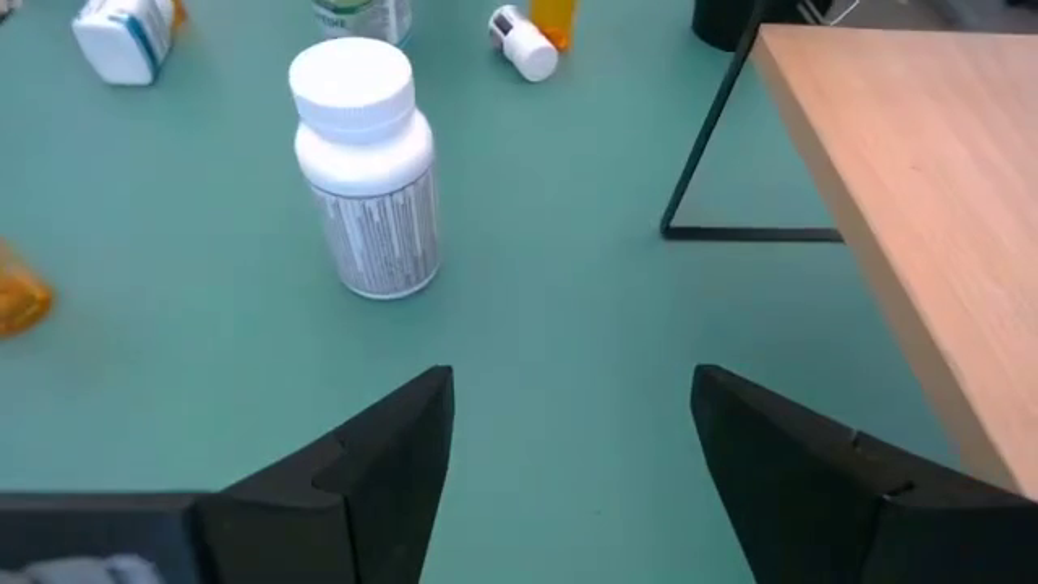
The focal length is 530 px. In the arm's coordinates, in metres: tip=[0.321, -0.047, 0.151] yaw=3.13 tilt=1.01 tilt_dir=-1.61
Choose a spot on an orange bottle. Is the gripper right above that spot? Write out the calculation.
Orange bottle: pixel (26, 297)
Going straight down, the gripper lands at: (526, 551)
Gap right in the picture ≈ -0.269 m
Gap up in the picture ≈ 0.113 m
Picture right, in the arm's axes = (cos(yaw), sin(yaw)) = (cos(3.13), sin(3.13)) = (-1.000, 0.012)
Picture up, in the arm's axes = (-sin(yaw), cos(yaw)) = (-0.012, -1.000)
Move = gap right · picture right + gap up · picture up = -0.269 · (-1.000, 0.012) + 0.113 · (-0.012, -1.000) = (0.268, -0.116) m
Target = tip + move = (0.321, -0.047) + (0.268, -0.116) = (0.589, -0.163) m
Distance to move = √(0.268² + (-0.116)²) = 0.292 m
Lined up (within 0.02 m)? 0.292 ≥ 0.02, so no
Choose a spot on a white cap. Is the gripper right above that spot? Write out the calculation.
White cap: pixel (351, 81)
Going straight down, the gripper lands at: (526, 551)
Gap right in the picture ≈ -0.082 m
Gap up in the picture ≈ 0.148 m
Picture right, in the arm's axes = (cos(yaw), sin(yaw)) = (cos(3.13), sin(3.13)) = (-1.000, 0.012)
Picture up, in the arm's axes = (-sin(yaw), cos(yaw)) = (-0.012, -1.000)
Move = gap right · picture right + gap up · picture up = -0.082 · (-1.000, 0.012) + 0.148 · (-0.012, -1.000) = (0.080, -0.149) m
Target = tip + move = (0.321, -0.047) + (0.080, -0.149) = (0.401, -0.196) m
Distance to move = √(0.080² + (-0.149)²) = 0.169 m
Lined up (within 0.02 m)? 0.169 ≥ 0.02, so no
